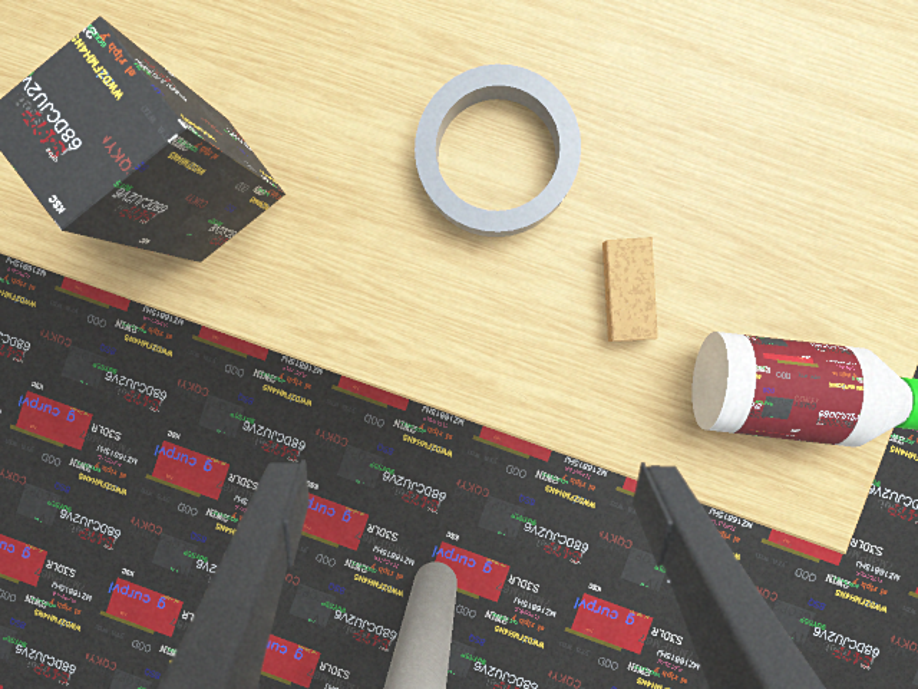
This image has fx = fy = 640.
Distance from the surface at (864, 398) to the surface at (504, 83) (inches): 10.8
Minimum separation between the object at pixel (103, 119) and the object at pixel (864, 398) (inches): 11.1
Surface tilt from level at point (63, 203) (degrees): 0
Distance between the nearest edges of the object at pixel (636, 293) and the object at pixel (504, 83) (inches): 1.4
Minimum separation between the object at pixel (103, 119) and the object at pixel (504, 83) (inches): 3.5
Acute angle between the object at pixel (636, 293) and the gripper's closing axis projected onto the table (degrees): 85
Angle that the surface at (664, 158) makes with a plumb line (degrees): 90
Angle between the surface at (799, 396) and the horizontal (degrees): 4
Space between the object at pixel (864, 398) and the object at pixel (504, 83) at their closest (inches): 4.8
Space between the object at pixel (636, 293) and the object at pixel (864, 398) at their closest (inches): 1.1
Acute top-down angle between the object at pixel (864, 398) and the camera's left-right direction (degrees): 6
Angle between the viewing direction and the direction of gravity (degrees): 3
